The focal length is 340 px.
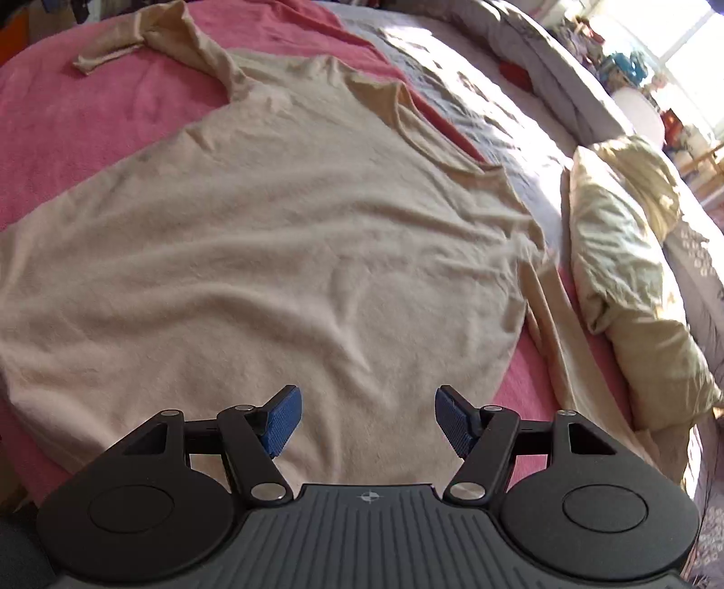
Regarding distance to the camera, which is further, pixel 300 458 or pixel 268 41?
pixel 268 41

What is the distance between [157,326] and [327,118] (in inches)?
10.16

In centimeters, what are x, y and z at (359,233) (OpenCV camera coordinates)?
(-0.8, -6.5, 26.9)

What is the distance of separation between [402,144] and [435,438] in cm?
30.0

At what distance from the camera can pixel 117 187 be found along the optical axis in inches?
7.31

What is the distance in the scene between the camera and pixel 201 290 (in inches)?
7.72

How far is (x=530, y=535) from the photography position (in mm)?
42

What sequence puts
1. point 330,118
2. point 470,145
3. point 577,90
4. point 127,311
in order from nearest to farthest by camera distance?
1. point 127,311
2. point 330,118
3. point 470,145
4. point 577,90

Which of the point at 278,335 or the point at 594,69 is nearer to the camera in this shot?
the point at 278,335

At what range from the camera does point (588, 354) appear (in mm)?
362

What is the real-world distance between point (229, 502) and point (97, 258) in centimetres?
20.5

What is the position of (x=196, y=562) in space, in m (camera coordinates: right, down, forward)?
(-0.026, 0.038, 0.036)

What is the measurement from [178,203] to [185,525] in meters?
0.227

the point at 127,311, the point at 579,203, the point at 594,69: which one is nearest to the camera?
the point at 127,311

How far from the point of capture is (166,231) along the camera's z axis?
19.8 cm

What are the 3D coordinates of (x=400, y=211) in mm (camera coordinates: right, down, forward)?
(28, -91, 292)

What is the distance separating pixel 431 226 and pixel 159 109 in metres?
0.286

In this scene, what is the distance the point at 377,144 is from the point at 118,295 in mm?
276

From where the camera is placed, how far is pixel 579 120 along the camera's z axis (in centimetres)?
66.5

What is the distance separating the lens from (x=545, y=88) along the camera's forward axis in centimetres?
67.3

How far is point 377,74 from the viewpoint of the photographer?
409 millimetres

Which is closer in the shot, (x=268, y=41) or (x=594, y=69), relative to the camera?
(x=268, y=41)

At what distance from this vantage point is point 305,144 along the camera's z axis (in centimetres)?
28.1
